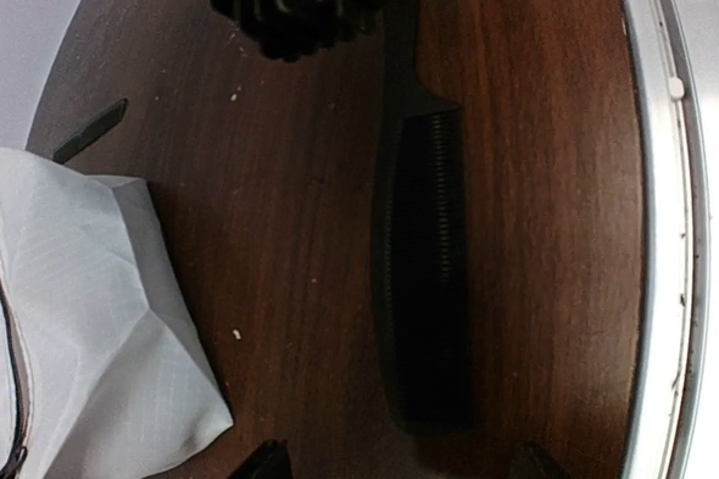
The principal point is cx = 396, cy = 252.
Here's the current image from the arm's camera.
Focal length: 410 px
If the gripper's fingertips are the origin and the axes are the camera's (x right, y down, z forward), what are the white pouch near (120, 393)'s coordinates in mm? -103, -1, 29
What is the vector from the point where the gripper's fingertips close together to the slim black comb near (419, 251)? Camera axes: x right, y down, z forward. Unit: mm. 7, -53, 46
